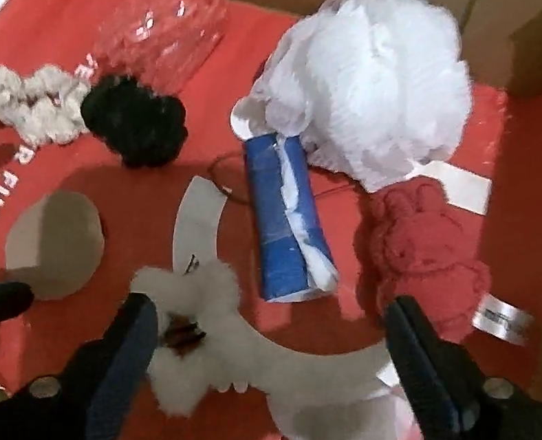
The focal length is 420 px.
[request] How far back from the lens is the spot at pixel (x=162, y=372)? Tell me briefly.
[reply] 15.4 centimetres or so.
[request] Based on this photo, what's the distance between the spot at pixel (x=353, y=106) and the spot at pixel (x=213, y=178)? Tell me briefly.
[reply] Just about 7.6 centimetres.
[request] Along the viewing direction, how far away is the spot at pixel (x=159, y=267)? Tell me briefly.
[reply] Somewhere near 17.0 centimetres.
[request] Tell me how far into the scene the spot at pixel (x=21, y=146) sits, measured from the camera. Tell me briefly.
[reply] About 21.0 centimetres.
[request] Next: the spot at pixel (x=213, y=178) or the spot at pixel (x=353, y=106), which is closer to the camera? Tell me briefly.
[reply] Pretty sure it's the spot at pixel (x=353, y=106).
[request] Taking depth into account, what's the distance between the spot at pixel (x=21, y=146) and the spot at pixel (x=159, y=267)? Tell me briefly.
[reply] Somewhere around 12.0 centimetres.
[request] Q: distance between the spot at pixel (x=162, y=372) and the spot at pixel (x=120, y=351)? Tell me briefly.
[reply] About 7.1 centimetres, straight-line.
[request] What's the difference between how far the spot at pixel (x=222, y=306) is and how far the spot at pixel (x=120, y=351) is from the camera? Tell me briefly.
[reply] 6.6 centimetres, approximately.
